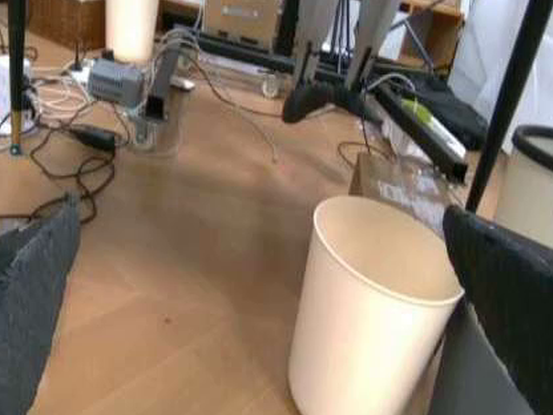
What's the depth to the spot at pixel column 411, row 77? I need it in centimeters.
223.6 centimeters.
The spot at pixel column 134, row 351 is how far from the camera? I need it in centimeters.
Close to 72.2 centimeters.
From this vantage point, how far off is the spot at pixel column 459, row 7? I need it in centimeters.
It's 243.1 centimeters away.
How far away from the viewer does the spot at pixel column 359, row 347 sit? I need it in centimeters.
It's roughly 61.2 centimeters from the lens.
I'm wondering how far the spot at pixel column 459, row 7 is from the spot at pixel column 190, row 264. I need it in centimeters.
Approximately 207.8 centimeters.
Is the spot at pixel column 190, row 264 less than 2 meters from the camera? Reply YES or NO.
YES
